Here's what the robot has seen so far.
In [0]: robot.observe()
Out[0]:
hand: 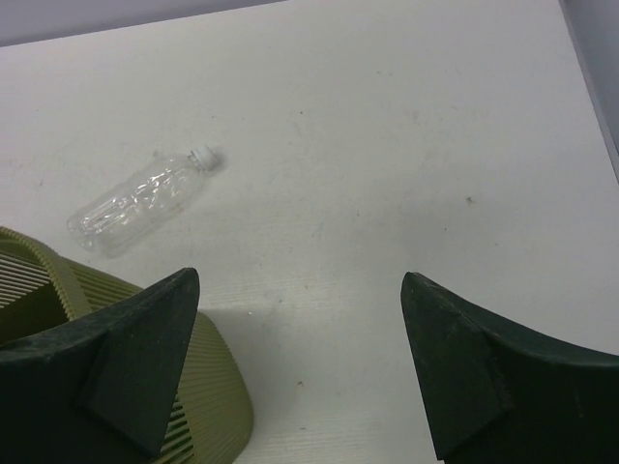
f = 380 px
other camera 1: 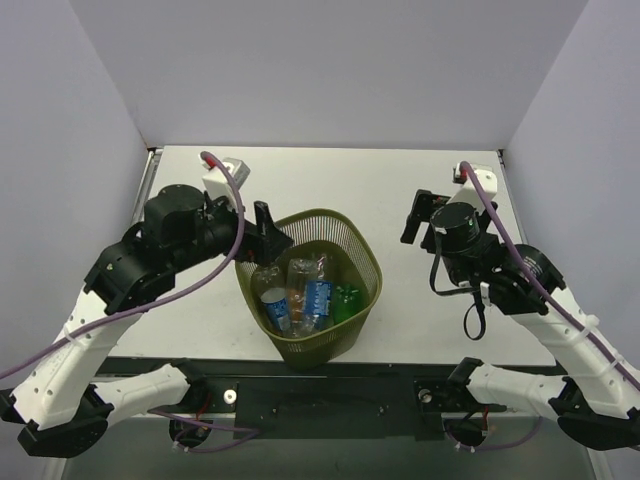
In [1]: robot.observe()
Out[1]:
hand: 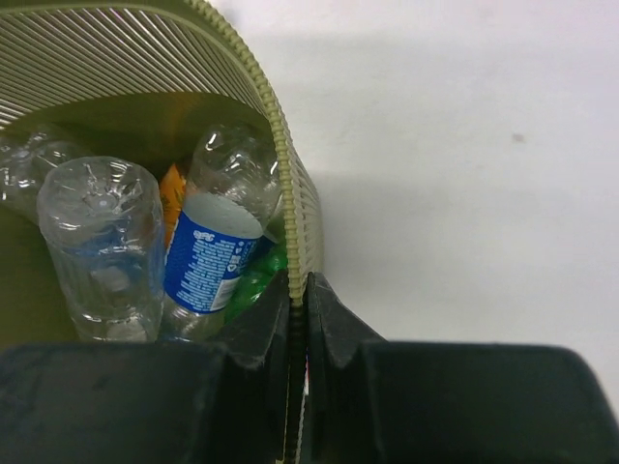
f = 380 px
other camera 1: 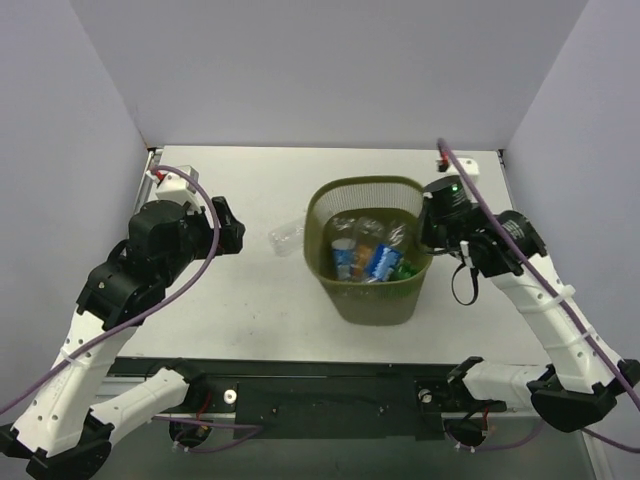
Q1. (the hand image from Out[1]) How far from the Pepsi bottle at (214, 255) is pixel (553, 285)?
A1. 379 mm

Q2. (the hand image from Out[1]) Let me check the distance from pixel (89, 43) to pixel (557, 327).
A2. 498 mm

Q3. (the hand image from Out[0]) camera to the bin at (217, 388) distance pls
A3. 359 mm

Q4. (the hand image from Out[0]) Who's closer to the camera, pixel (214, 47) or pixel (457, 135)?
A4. pixel (457, 135)

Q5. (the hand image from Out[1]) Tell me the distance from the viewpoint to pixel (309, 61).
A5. 427 mm

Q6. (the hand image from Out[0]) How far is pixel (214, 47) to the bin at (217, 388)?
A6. 518 mm

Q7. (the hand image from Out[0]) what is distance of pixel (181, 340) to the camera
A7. 126 mm

